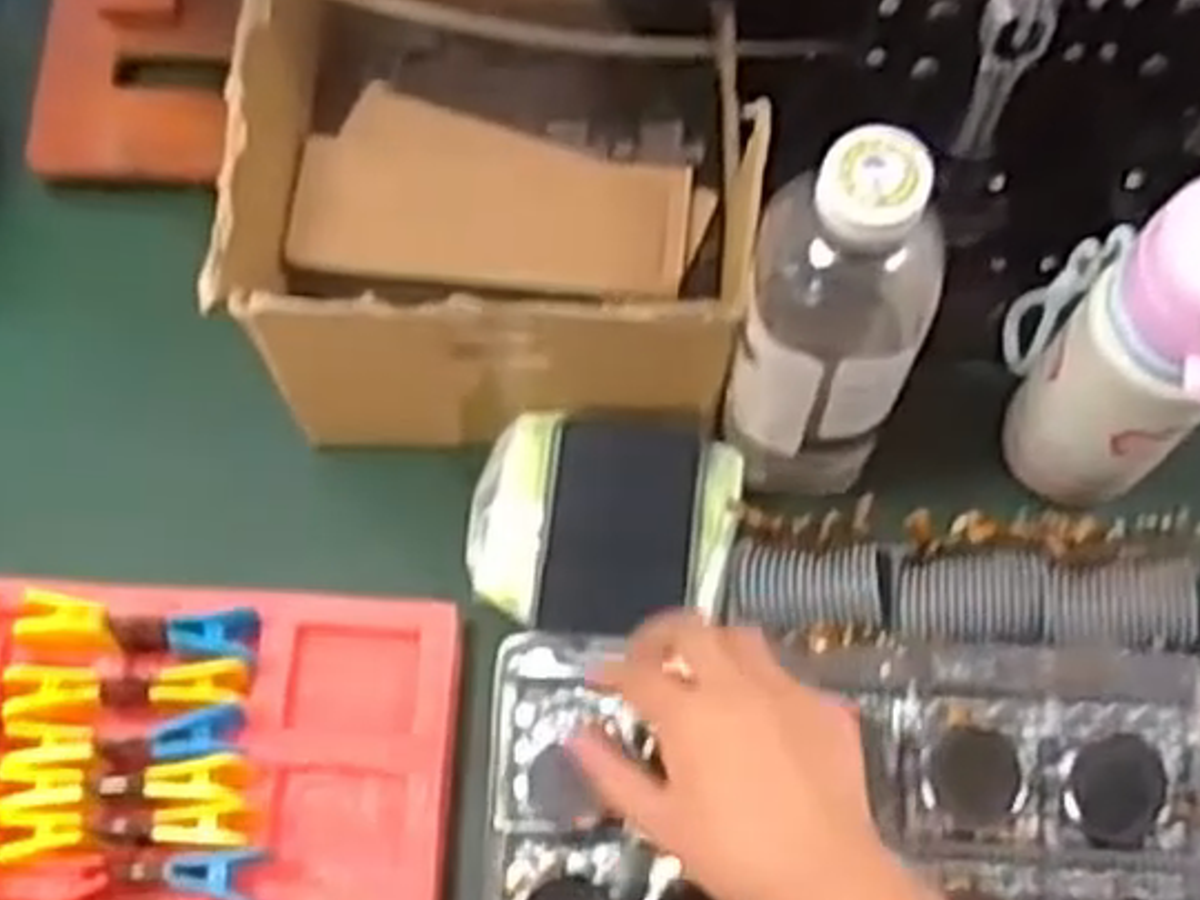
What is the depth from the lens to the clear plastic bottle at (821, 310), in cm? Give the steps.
Opposite edges: (879, 125), (803, 497)
True size parallel to the image plane ≈ 16.7 cm
Size in the image = √((879 - 803)² + (497 - 125)²) = 380 px
Focal length ≈ 1480 px
Depth = focal length · true size / size in the image = 1480 · 16.7 / 380 = 65.0 cm
